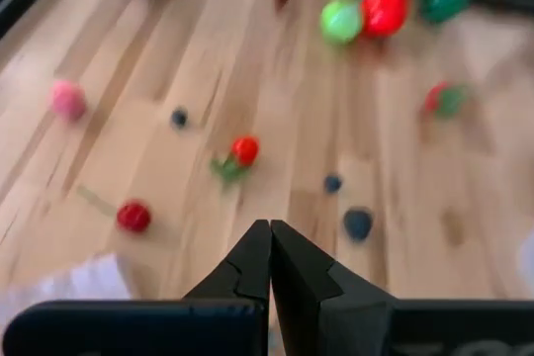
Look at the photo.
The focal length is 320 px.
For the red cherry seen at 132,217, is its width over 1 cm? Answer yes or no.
Yes.
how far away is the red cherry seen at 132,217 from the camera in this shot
I'd say 23.9 cm.
